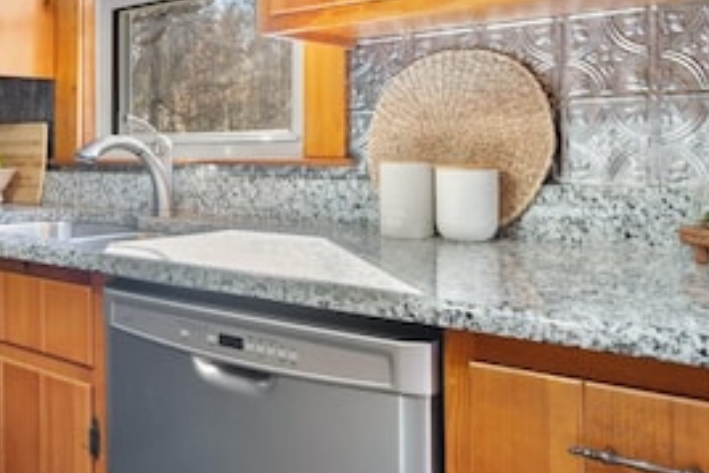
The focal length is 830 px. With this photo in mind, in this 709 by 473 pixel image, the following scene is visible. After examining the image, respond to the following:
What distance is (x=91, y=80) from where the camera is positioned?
7.96ft

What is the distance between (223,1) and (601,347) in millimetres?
1602

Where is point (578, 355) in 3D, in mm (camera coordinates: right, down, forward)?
(227, 122, 978)

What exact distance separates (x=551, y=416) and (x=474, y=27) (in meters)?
0.93

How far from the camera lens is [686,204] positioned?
4.90 feet

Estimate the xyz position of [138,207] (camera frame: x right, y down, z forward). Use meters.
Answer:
(-0.60, -0.08, 2.24)

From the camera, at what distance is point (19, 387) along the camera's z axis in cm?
158

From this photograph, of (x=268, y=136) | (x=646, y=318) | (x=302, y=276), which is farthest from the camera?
(x=268, y=136)

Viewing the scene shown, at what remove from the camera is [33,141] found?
8.13 feet

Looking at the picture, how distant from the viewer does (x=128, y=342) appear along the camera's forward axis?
53.4 inches

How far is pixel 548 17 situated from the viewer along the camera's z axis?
1599 millimetres

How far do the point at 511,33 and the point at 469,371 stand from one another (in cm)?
84

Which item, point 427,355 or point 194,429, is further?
point 194,429

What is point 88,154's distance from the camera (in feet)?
5.92

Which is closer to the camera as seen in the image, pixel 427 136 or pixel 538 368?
pixel 538 368

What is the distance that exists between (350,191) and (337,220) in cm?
7

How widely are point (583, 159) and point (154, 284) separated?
801 millimetres

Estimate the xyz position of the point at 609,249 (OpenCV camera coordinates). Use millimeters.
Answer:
(412, 14, 1531)

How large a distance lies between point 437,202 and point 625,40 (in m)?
0.42

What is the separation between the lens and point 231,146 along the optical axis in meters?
2.16

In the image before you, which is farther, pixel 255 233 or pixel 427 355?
pixel 255 233

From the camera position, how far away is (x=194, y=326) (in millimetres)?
1243

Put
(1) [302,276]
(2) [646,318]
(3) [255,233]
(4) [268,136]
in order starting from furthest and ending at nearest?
(4) [268,136] → (3) [255,233] → (1) [302,276] → (2) [646,318]
